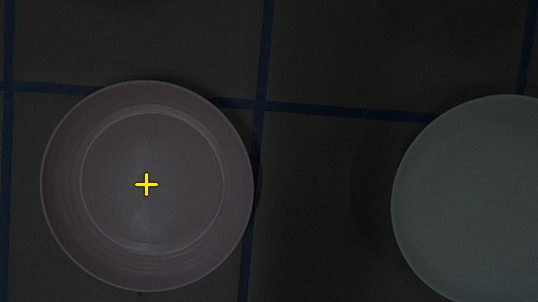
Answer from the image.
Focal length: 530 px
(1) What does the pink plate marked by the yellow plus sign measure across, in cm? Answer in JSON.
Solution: {"answer_cm": 20.4}
